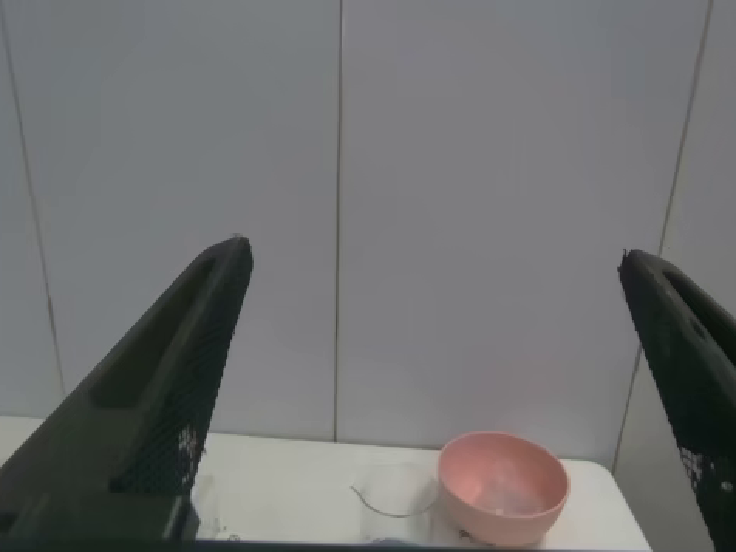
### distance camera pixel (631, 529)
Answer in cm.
Approximately 56.7 cm.

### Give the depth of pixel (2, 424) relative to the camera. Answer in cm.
I'd estimate 74.6 cm.

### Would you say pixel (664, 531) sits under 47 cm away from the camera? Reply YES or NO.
NO

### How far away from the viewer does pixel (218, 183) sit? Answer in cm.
63.5 cm from the camera.

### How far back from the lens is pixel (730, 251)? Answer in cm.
58.2 cm from the camera.

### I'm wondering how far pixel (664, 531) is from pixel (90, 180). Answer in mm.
About 933 mm.

